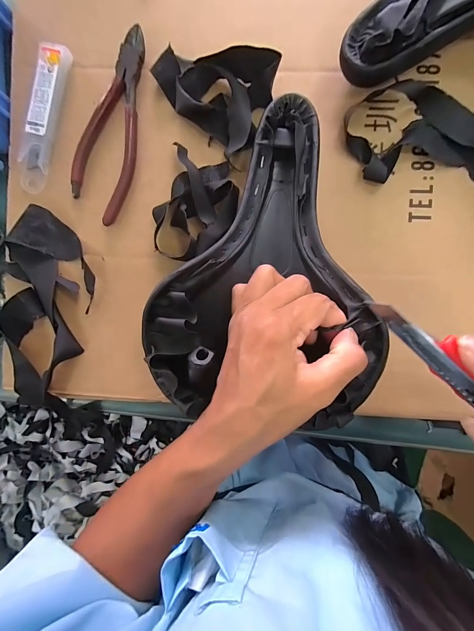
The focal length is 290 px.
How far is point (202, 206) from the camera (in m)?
0.234
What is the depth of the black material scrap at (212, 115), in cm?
24.4
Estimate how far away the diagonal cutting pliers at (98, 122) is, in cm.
25.4
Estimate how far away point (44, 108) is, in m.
0.252
